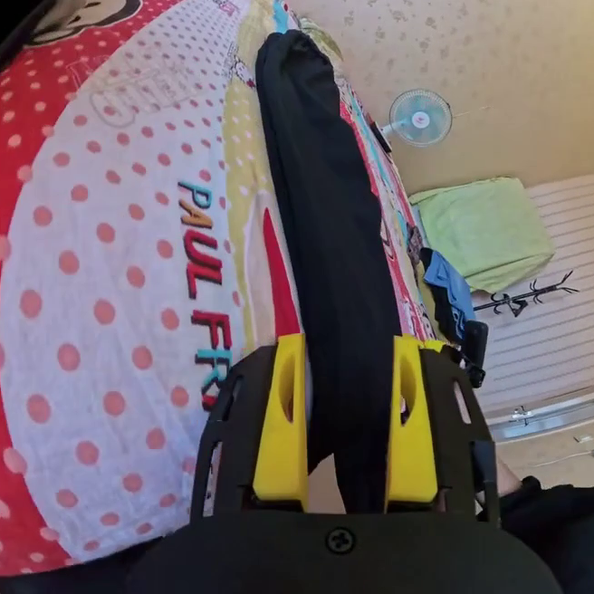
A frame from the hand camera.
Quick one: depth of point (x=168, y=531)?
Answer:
About 81 mm
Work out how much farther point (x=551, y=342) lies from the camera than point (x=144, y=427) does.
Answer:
About 1383 mm
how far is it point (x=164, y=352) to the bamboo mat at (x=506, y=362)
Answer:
I can't spot any bamboo mat.
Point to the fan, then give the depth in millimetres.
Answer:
(x=418, y=117), 1135 mm
